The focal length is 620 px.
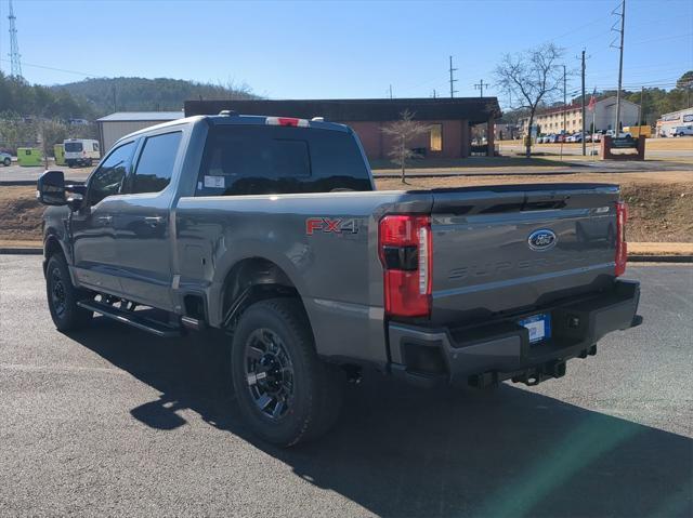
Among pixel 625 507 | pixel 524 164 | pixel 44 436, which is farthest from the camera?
pixel 524 164

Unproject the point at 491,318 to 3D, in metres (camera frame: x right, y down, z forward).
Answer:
(0.82, 0.34, 3.53)

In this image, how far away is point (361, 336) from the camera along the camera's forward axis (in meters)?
3.35

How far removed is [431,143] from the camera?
44656mm

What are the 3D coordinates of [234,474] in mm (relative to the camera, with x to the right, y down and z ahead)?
(-660, 1269, 3664)

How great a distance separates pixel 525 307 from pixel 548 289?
0.67 feet

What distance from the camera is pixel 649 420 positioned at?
438 cm

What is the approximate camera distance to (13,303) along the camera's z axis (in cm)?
862

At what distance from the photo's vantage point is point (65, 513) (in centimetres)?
326

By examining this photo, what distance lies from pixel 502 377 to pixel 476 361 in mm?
333

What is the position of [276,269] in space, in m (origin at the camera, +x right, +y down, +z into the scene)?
(-0.45, 0.07, 3.98)

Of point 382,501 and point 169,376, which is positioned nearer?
point 382,501

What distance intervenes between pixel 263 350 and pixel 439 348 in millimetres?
1446

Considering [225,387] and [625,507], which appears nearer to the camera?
[625,507]

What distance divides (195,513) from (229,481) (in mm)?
348

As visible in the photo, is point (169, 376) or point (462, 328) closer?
point (462, 328)

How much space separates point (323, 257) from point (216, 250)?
43.9 inches

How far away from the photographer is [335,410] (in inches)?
149

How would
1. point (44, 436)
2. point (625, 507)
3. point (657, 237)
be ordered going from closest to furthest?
1. point (625, 507)
2. point (44, 436)
3. point (657, 237)

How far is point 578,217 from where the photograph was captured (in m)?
3.92

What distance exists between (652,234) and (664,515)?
13790 millimetres

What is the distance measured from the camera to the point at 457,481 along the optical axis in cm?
355

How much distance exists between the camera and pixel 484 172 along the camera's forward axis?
2891 cm
